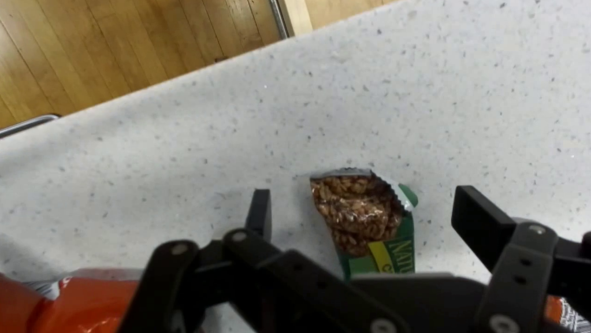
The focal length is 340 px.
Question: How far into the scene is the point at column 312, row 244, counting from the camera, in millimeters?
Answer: 190 millimeters

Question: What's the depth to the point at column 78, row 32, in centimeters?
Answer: 91.7 centimeters

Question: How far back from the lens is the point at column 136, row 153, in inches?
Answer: 6.5 inches

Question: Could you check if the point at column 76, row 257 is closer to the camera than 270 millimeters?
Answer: yes

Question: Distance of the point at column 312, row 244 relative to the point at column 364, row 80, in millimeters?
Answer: 92 millimeters

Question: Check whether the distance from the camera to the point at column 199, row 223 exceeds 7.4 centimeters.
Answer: yes

